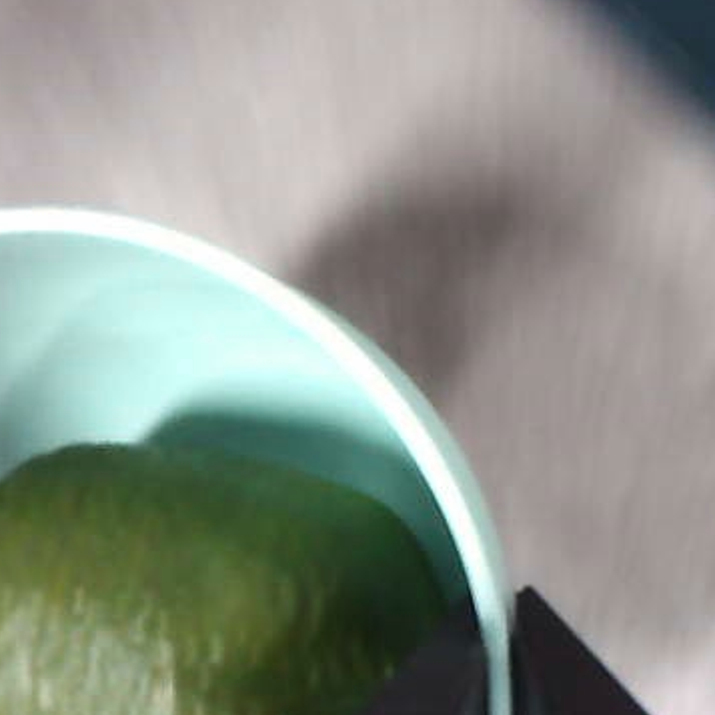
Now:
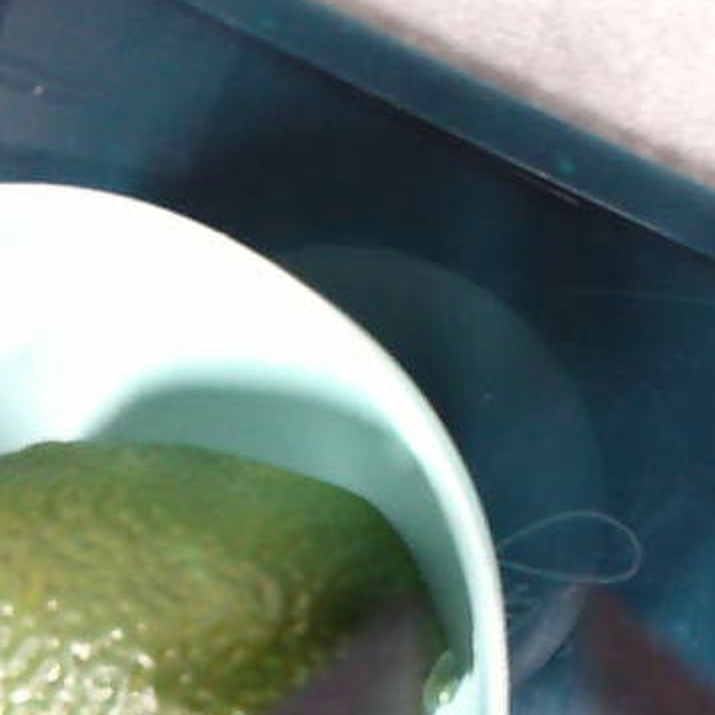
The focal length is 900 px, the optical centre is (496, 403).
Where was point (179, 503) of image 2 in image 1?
moved
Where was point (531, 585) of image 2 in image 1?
out of view
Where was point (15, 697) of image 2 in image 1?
moved
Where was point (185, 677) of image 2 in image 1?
moved
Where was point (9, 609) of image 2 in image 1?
moved
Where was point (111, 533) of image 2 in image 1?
moved
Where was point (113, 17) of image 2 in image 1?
out of view
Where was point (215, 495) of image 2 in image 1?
moved
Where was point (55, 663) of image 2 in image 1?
moved
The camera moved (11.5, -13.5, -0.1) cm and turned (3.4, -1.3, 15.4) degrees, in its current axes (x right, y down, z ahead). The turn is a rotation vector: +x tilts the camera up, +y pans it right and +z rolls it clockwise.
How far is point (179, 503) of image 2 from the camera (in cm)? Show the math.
Same point in image 1: it moved, so can't triangulate
Estimated depth ≈ 12.3 cm
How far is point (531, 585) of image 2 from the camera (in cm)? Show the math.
Same point in image 1: out of view, so can't triangulate
Estimated depth ≈ 15.9 cm
